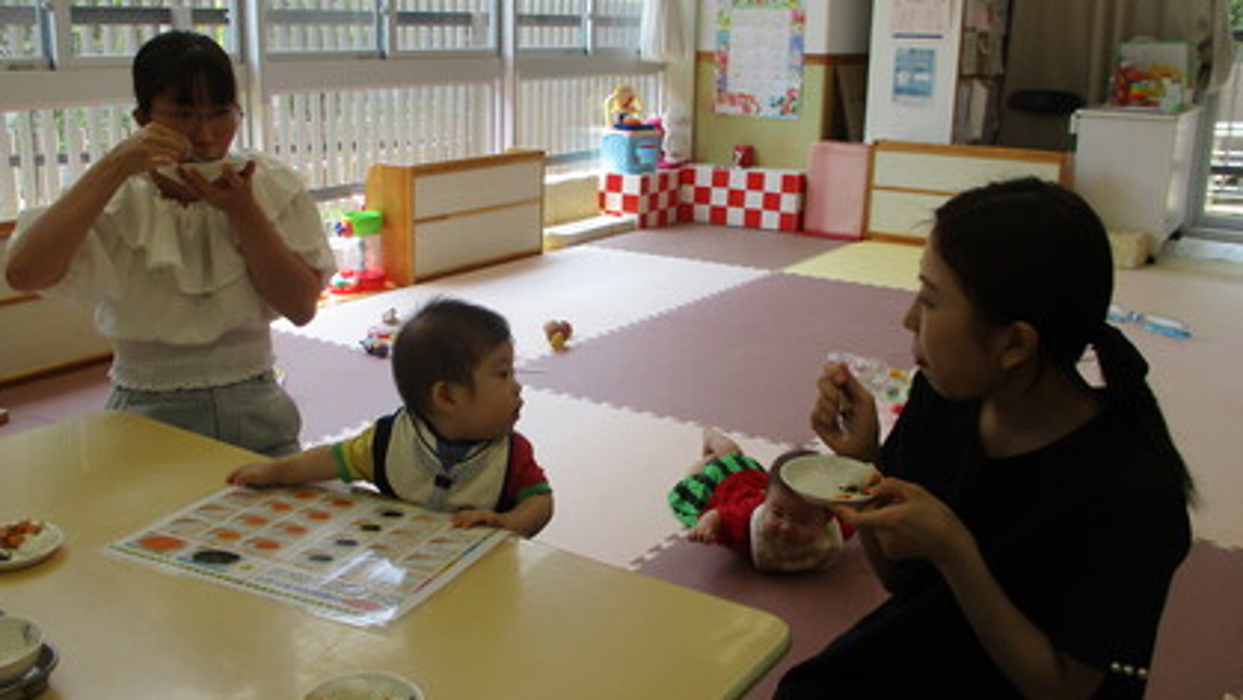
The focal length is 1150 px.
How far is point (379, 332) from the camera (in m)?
3.957
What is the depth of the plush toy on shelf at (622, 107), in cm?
641.4
